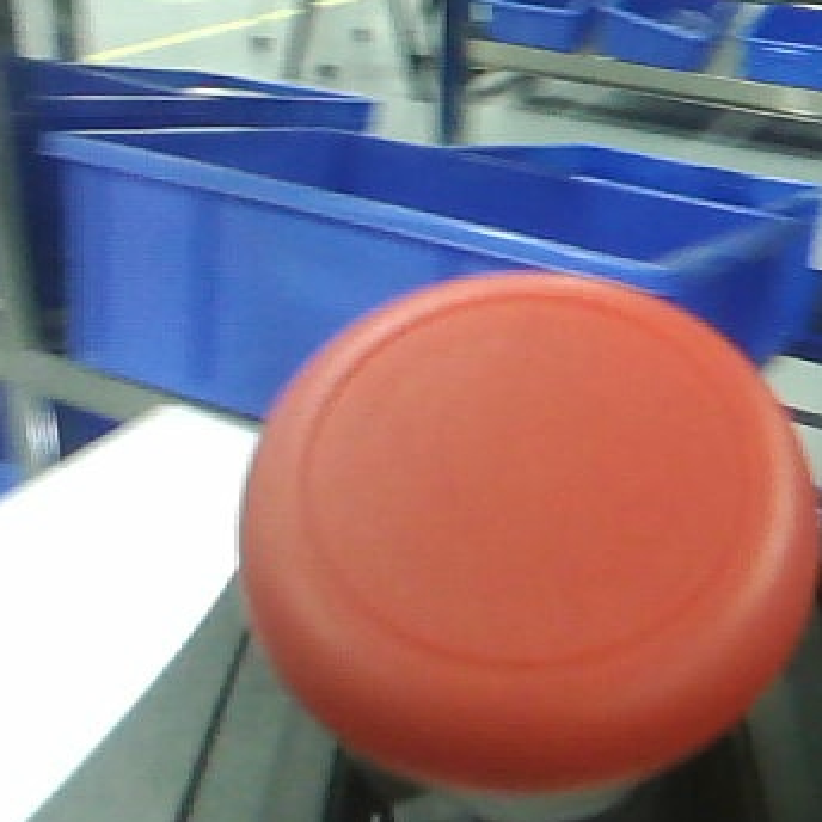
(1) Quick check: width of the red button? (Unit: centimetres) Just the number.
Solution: 3.8
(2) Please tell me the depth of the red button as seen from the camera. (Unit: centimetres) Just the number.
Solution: 7.6
